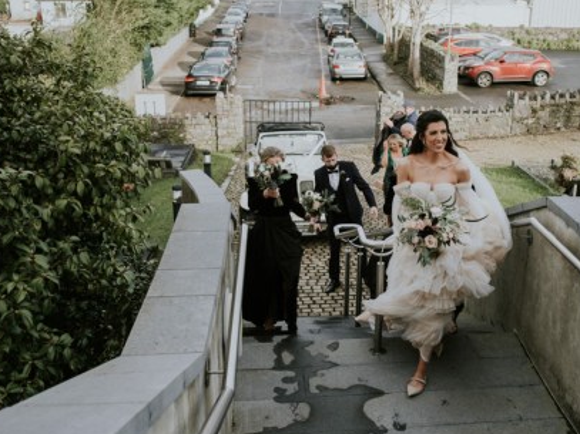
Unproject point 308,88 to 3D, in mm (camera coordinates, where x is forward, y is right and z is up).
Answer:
(30586, 834, 5760)

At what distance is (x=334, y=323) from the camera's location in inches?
313

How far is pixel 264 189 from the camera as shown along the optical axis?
275 inches

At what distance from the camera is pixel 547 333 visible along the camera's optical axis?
18.1ft

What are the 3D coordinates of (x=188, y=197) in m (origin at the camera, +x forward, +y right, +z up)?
(7.47, -1.08, 0.22)

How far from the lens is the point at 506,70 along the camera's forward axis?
29.6 metres

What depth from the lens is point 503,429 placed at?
492cm

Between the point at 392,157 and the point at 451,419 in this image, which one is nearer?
the point at 451,419

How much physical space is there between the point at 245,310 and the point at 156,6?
27427mm

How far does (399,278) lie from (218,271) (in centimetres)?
187

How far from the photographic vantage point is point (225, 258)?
510cm

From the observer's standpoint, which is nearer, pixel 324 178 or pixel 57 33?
pixel 324 178

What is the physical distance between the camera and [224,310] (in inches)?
198

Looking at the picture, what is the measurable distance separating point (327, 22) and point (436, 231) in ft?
151

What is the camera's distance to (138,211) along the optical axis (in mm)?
5791

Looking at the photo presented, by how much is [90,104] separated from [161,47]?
3114 centimetres

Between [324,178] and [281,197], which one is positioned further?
[324,178]

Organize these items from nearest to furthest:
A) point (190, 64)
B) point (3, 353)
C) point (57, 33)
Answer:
point (3, 353)
point (57, 33)
point (190, 64)

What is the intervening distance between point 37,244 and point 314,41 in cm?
4340

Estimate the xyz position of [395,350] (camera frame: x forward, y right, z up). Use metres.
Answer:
(6.28, 0.97, -1.23)

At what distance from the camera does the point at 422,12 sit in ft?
98.6

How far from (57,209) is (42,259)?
2.11 feet

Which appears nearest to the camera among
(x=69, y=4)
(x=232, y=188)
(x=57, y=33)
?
(x=232, y=188)
